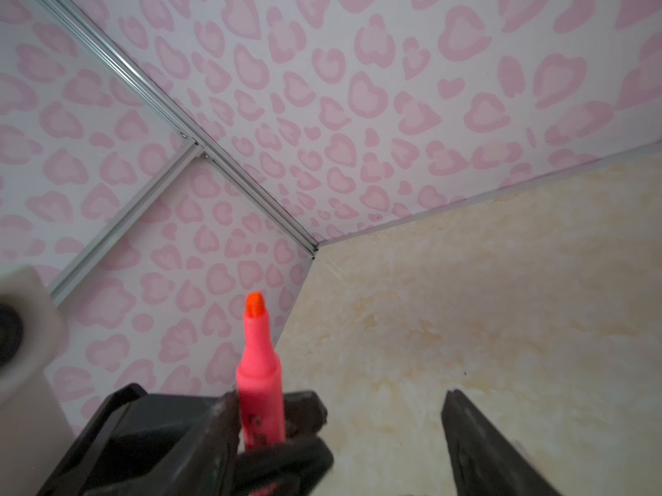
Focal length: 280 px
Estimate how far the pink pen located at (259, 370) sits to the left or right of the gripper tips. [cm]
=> 2.5 centimeters left
